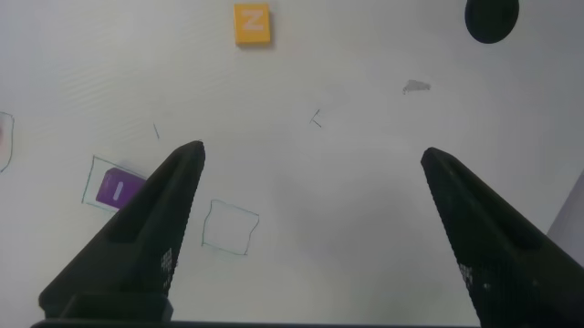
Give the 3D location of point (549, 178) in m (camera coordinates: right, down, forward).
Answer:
(0.302, 0.013, 0.340)

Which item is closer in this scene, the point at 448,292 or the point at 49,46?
the point at 49,46

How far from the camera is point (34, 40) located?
0.236 meters

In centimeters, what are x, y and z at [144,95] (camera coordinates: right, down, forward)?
(-12.7, -6.3, 25.7)

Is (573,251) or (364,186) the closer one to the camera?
(364,186)

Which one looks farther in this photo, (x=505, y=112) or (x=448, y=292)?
(x=448, y=292)

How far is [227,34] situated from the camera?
0.843ft

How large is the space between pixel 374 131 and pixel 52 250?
32.6 cm

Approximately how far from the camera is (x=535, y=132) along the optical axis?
324 mm

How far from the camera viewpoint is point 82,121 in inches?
9.98

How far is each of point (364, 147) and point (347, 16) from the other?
0.403 ft

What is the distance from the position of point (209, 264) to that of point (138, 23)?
23.0 centimetres

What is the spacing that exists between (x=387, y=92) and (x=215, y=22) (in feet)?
0.562

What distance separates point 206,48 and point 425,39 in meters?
0.207

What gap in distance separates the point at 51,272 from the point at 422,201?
37.7 centimetres

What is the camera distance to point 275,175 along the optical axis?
0.290 meters

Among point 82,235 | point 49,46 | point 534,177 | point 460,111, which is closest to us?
point 49,46

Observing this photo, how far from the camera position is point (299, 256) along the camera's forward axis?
312mm

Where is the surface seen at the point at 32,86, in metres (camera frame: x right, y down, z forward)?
(-0.213, -0.067, 0.242)

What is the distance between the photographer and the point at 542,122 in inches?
12.73

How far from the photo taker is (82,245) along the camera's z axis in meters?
0.275

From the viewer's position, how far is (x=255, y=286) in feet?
1.021

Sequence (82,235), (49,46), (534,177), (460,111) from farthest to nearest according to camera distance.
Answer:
(534,177) > (460,111) > (82,235) > (49,46)
